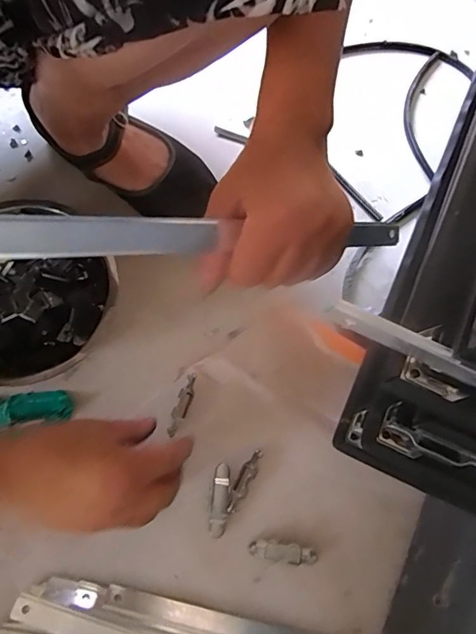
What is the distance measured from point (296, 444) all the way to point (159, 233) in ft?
0.849

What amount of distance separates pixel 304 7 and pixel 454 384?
17.7cm

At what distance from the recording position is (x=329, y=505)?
409 millimetres

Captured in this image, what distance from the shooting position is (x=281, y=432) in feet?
1.403

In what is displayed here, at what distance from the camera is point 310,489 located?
0.412 metres

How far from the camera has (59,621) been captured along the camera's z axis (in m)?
0.365

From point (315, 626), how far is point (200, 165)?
1.535ft

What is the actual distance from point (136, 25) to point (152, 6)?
0.048ft

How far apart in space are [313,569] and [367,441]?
0.192 m

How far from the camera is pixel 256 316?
0.478 m

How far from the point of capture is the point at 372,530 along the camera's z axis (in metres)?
0.407

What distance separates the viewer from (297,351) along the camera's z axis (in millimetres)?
457

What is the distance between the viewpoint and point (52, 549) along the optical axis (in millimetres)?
388

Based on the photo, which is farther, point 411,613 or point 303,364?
point 303,364

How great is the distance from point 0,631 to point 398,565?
33.6cm

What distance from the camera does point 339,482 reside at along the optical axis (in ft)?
1.361

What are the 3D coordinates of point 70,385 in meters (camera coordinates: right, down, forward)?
(-0.165, 0.068, 0.449)

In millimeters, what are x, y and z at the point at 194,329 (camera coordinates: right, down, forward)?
(-45, 13, 469)

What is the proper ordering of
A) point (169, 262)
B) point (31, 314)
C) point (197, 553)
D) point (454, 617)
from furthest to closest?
point (169, 262) > point (31, 314) > point (197, 553) > point (454, 617)

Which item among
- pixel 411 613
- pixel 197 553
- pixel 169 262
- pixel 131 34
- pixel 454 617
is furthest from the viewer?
pixel 169 262

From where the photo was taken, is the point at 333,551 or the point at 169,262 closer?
the point at 333,551

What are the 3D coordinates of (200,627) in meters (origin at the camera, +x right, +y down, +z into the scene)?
(-0.031, 0.254, 0.373)

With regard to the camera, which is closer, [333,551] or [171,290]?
[333,551]
